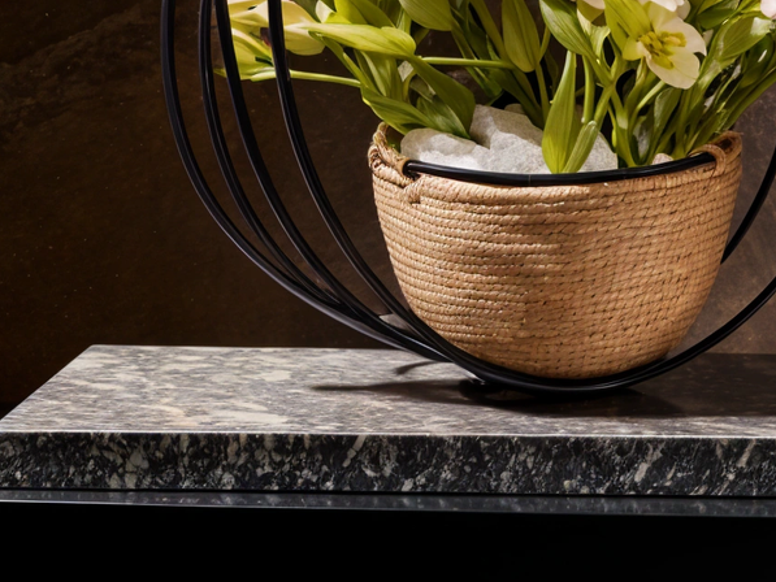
Tell me the distance from the viewpoint to the decorative stone @ (467, 428). I need it in inches. Answer: The photo places the decorative stone @ (467, 428) at a depth of 41.9in.
What's the depth of the black metal ring @ (212, 14) in this frame, in inches? Answer: Seen from the camera, the black metal ring @ (212, 14) lies at a depth of 42.6in.
Between the decorative stone @ (467, 428) and the basket rim @ (554, 179), how far is it, in inches? Answer: The 3D distance between the basket rim @ (554, 179) and the decorative stone @ (467, 428) comes to 4.4in.
i need the depth for the woven basket @ (559, 260)
I need it in inches. Answer: The z-distance from the camera to the woven basket @ (559, 260) is 41.6in.
